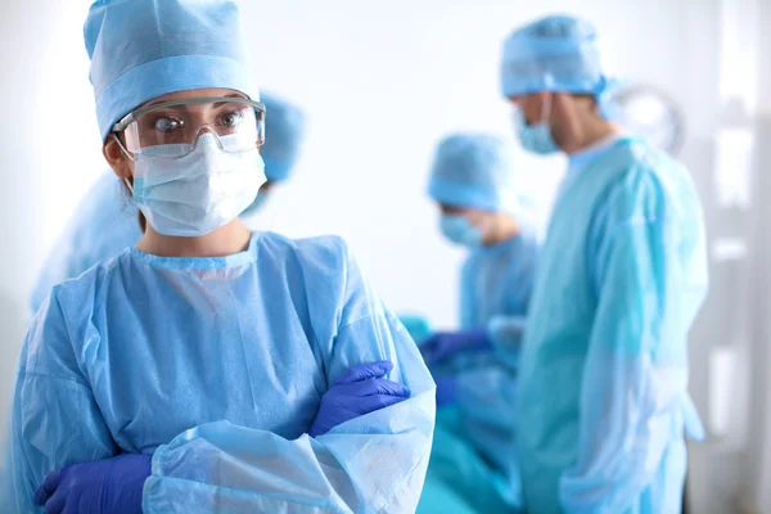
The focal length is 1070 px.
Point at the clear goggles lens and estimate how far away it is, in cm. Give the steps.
Pixel: (195, 124)
Edge pixels: (113, 129), (264, 121)
Size in pixels = sqrt((264 - 113)^2 + (129 - 121)^2) = 151 px
True size ≈ 17.7 cm
Distance from the camera = focal length * true size / size in pixels = 1070 * 17.7 / 151 = 125.4 cm
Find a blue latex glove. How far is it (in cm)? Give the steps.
Pixel: (357, 396)
Edge pixels: (309, 431), (392, 368)
Size in pixels = sqrt((392 - 309)^2 + (431 - 368)^2) = 104 px
True size ≈ 11.9 cm
Distance from the camera = focal length * true size / size in pixels = 1070 * 11.9 / 104 = 122.4 cm
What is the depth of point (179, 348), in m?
1.248
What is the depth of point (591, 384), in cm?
167.9
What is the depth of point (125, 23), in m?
1.250
